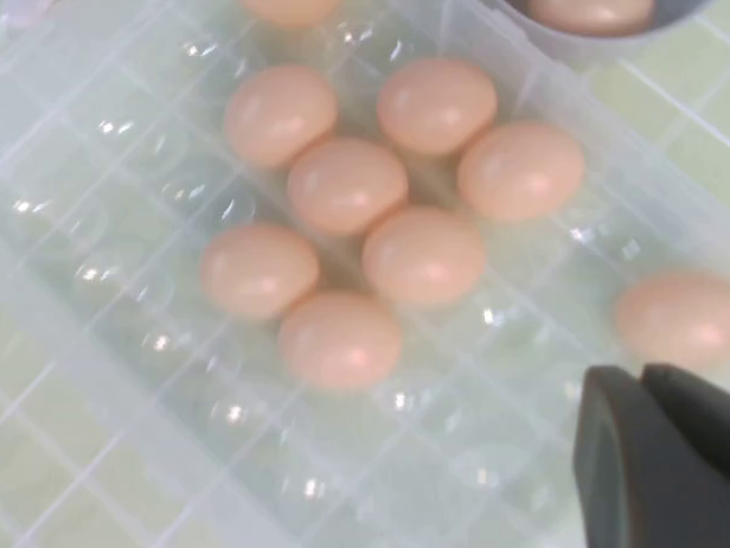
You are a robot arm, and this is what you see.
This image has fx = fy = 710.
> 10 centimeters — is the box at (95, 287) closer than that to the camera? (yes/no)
no
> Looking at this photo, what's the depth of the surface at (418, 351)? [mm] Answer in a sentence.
Looking through the camera, the surface at (418, 351) is about 343 millimeters away.
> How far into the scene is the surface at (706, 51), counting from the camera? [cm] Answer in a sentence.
Seen from the camera, the surface at (706, 51) lies at a depth of 35.6 centimeters.
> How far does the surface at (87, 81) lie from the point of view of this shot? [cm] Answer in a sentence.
The surface at (87, 81) lies at roughly 37.8 centimeters from the camera.
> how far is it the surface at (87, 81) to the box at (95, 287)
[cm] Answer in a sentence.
The actual distance between the surface at (87, 81) and the box at (95, 287) is close to 11.0 centimeters.
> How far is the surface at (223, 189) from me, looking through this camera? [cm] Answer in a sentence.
From the lens, the surface at (223, 189) is about 36.3 centimeters away.
